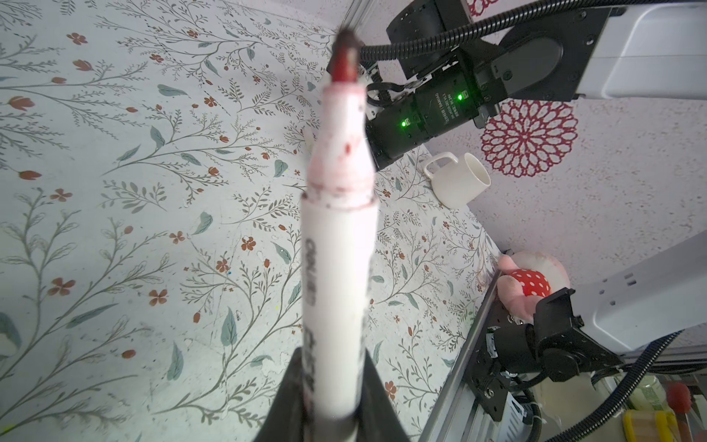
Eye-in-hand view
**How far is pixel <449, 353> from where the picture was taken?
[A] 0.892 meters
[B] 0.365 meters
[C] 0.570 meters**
B

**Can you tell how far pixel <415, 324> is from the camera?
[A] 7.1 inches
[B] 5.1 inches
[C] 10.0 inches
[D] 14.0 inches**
D

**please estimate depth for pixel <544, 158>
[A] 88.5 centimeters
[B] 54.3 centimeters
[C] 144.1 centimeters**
B

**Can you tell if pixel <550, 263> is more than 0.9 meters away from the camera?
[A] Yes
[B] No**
B

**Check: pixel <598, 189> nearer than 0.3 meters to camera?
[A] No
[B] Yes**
A

